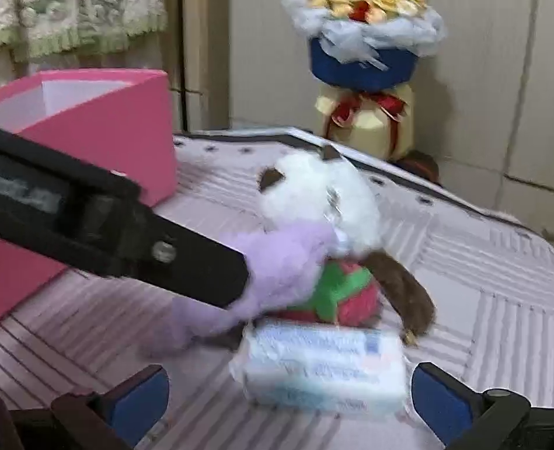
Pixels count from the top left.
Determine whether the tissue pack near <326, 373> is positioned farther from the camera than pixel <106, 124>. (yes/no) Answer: no
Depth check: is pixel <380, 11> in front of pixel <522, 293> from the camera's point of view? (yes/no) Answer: no
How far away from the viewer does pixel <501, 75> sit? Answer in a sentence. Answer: As far as I can tell, pixel <501, 75> is 0.785m from the camera.
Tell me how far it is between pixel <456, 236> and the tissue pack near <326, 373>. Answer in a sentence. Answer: The actual distance between pixel <456, 236> and the tissue pack near <326, 373> is close to 0.214m.
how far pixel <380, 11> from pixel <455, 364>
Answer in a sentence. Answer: The Euclidean distance from pixel <380, 11> to pixel <455, 364> measures 0.587m.
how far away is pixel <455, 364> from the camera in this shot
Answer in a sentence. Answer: The camera is separated from pixel <455, 364> by 0.229m.
